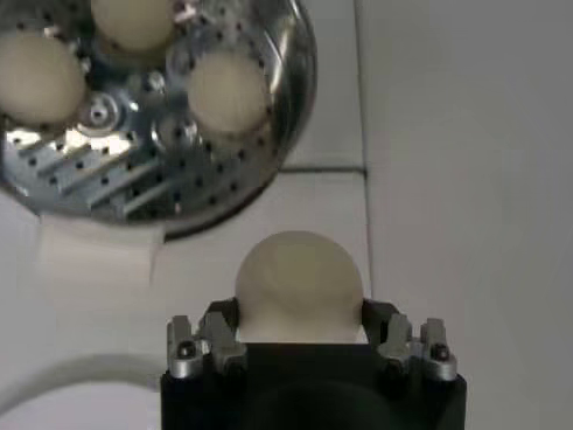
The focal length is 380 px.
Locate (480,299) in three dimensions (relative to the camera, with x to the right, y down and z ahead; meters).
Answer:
(0.172, 0.075, 0.339)

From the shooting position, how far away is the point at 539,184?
290 mm

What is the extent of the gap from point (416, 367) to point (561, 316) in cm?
17.6

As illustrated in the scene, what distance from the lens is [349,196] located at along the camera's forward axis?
558 mm

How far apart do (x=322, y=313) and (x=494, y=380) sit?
0.654 feet

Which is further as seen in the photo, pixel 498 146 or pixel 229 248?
pixel 229 248

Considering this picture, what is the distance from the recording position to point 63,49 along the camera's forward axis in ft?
1.043

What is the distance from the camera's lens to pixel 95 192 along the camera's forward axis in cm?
33.6

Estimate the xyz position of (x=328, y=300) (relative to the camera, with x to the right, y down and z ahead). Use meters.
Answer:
(0.024, 0.049, 0.218)

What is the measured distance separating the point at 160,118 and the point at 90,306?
0.791ft

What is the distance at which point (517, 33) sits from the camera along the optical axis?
32.3cm

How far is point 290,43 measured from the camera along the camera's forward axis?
354mm

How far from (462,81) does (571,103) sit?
0.128 m

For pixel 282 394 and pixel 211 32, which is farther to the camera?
pixel 211 32

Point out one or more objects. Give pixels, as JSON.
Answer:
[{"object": "steamer", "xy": [290, 118]}]

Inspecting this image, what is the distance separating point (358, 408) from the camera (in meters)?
0.127

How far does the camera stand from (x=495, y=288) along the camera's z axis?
32.3 cm

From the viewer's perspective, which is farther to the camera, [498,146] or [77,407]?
[77,407]
